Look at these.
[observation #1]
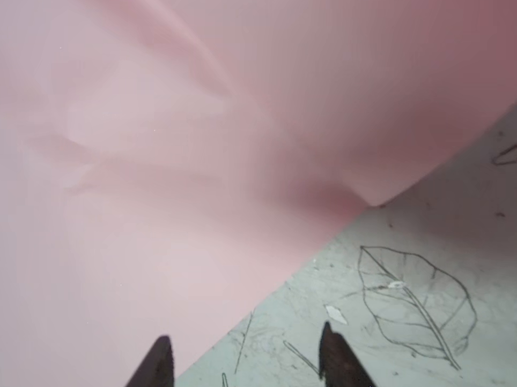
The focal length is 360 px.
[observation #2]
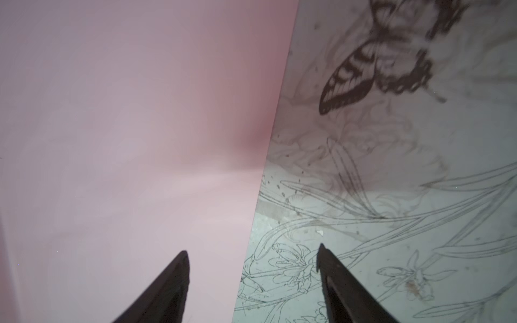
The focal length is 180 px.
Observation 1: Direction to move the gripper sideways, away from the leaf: left.
